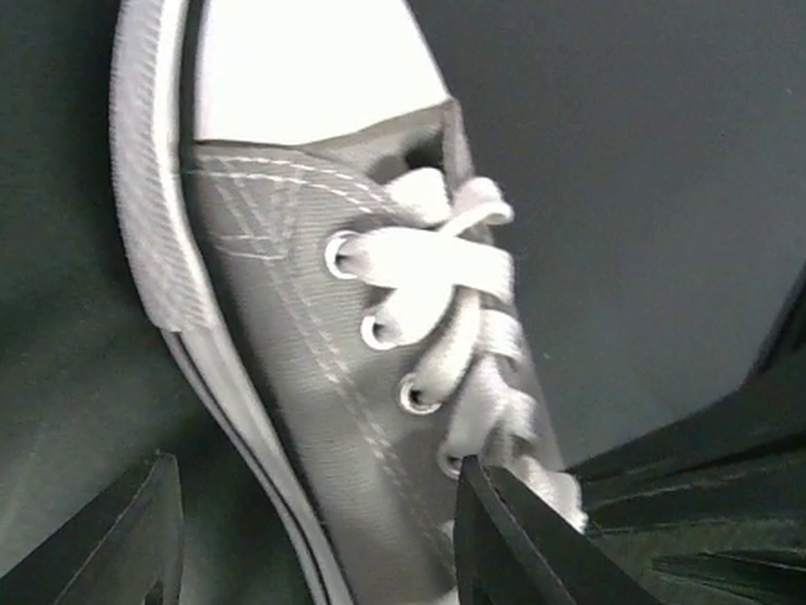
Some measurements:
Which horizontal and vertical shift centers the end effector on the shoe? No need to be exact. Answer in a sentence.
The alignment correction needed for the shoe in the gripper's frame is 0 cm to the right and 1 cm up.
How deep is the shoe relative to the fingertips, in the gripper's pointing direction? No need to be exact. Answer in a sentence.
Looking down the gripper's axis, the fingertips are behind the shoe by 4 cm.
